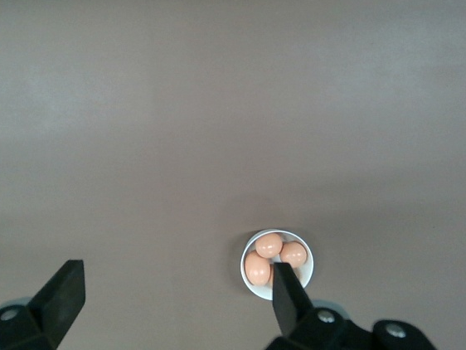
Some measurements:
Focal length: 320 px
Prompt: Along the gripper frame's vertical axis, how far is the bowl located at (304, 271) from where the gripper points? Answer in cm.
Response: You'd move 17.9cm down.

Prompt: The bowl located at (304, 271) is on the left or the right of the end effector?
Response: I'm going with right.

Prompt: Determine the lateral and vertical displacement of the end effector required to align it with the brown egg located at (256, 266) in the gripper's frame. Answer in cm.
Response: The gripper should go 10.2cm right and 16.7cm down.

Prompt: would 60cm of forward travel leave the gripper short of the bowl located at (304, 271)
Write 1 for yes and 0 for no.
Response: 0

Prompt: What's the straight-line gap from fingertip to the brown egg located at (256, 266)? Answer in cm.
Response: I'd put it at 39.2cm.

